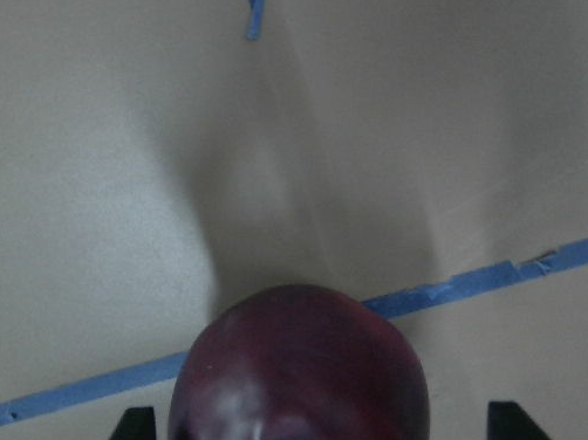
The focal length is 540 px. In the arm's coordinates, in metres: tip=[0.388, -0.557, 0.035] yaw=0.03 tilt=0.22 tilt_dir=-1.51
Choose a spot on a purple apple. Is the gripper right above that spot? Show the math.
Purple apple: pixel (300, 404)
Where the gripper would land: (311, 351)
Offset right in the image ≈ -0.006 m
Offset up in the image ≈ 0.025 m (as if seen from straight overhead; perspective puts the point's pixel below the landing spot)
Image right, in the arm's axes = (cos(yaw), sin(yaw)) = (cos(0.03), sin(0.03)) = (1.000, 0.030)
Image up, in the arm's axes = (-sin(yaw), cos(yaw)) = (-0.030, 1.000)
Move = offset right × image right + offset up × image up = -0.006 × (1.000, 0.030) + 0.025 × (-0.030, 1.000) = (-0.007, 0.025) m
Goal = tip + move = (0.388, -0.557) + (-0.007, 0.025) = (0.381, -0.532) m
Length of the move = √((-0.007)² + 0.025²) = 0.026 m
Lined up (within 0.02 m)? 0.026 ≥ 0.02, so no
